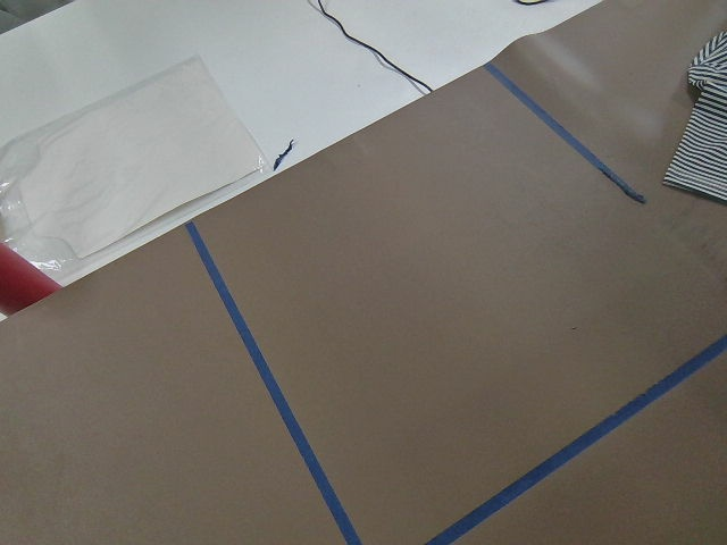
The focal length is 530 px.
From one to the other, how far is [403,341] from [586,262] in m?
0.19

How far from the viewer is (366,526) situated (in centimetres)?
42.1

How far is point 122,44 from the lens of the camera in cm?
90.8

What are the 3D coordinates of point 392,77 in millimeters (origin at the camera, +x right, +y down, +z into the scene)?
(43, -300, 800)

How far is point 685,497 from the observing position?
405 millimetres

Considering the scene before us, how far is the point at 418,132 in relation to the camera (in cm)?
60.8

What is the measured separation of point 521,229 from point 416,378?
18.8 centimetres

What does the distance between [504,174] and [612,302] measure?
6.86 inches

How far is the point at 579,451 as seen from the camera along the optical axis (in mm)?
429

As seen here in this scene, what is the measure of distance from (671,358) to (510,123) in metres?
0.30

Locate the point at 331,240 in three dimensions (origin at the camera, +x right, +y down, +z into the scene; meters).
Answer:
(-0.034, -0.037, 0.553)

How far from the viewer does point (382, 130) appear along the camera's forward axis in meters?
0.62

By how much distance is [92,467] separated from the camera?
1.536 feet

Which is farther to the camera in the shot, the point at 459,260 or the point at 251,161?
the point at 251,161

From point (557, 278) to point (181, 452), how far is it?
37.9 centimetres

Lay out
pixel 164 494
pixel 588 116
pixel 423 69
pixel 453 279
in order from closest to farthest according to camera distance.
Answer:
1. pixel 164 494
2. pixel 453 279
3. pixel 588 116
4. pixel 423 69

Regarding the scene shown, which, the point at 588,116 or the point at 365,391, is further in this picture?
the point at 588,116

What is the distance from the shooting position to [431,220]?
55.0 centimetres

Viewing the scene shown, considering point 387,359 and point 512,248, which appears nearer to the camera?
point 387,359

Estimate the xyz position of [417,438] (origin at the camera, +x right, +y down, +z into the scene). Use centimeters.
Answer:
(4.5, 13.9, 44.8)

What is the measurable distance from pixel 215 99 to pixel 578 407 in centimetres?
67.6

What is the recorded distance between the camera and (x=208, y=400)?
0.49 m

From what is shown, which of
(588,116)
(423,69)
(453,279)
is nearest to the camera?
(453,279)
